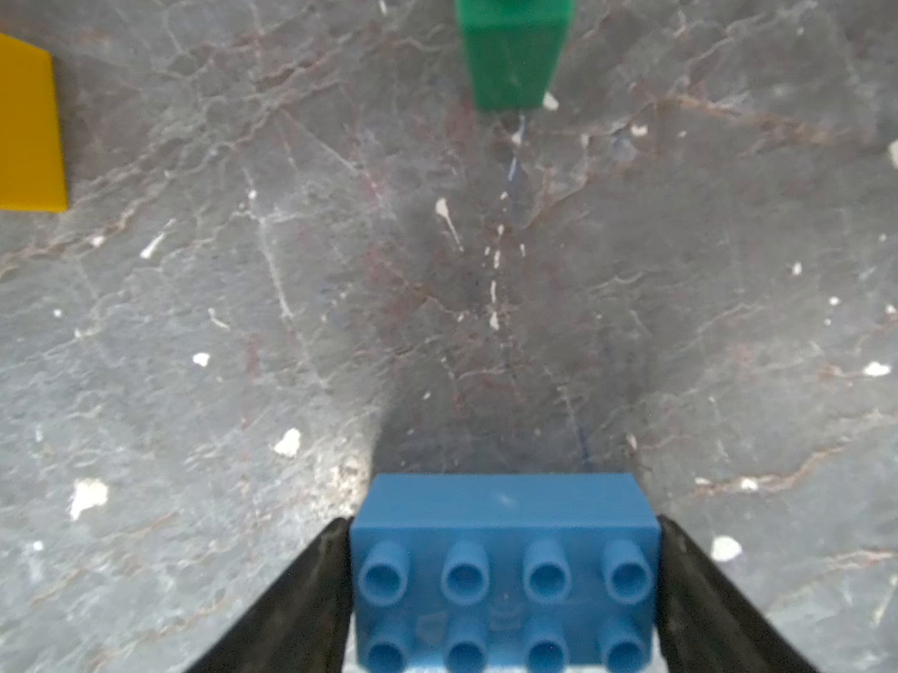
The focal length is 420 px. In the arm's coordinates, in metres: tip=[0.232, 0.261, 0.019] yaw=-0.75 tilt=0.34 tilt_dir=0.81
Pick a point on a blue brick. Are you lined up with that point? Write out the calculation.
Blue brick: at (505, 573)
Where the gripper would land: (511, 537)
Gap right in the image ~ -0.001 m
Gap up in the image ~ 0.001 m
Image right, in the arm's axes = (cos(yaw), sin(yaw)) = (cos(-0.75), sin(-0.75)) = (0.732, -0.682)
Image up, in the arm's axes = (-sin(yaw), cos(yaw)) = (0.682, 0.732)
Move = gap right * image right + gap up * image up = -0.001 * (0.732, -0.682) + 0.001 * (0.682, 0.732) = (0.000, 0.001) m
Target = tip + move = (0.232, 0.261) + (0.000, 0.001) = (0.232, 0.262) m
Length of the move = sqrt(0.000**2 + 0.001**2) = 0.001 m
Lined up (within 0.02 m)? 0.001 < 0.02, so yes
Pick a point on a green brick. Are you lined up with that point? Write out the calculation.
Green brick: at (517, 17)
Where the gripper would land: (511, 537)
Gap right in the image ~ 0.000 m
Gap up in the image ~ 0.089 m
Image right, in the arm's axes = (cos(yaw), sin(yaw)) = (cos(-0.75), sin(-0.75)) = (0.732, -0.682)
Image up, in the arm's axes = (-sin(yaw), cos(yaw)) = (0.682, 0.732)
Move = gap right * image right + gap up * image up = 0.000 * (0.732, -0.682) + 0.089 * (0.682, 0.732) = (0.061, 0.065) m
Target = tip + move = (0.232, 0.261) + (0.061, 0.065) = (0.293, 0.326) m
Length of the move = sqrt(0.061**2 + 0.065**2) = 0.089 m
Lined up (within 0.02 m)? 0.089 >= 0.02, so no
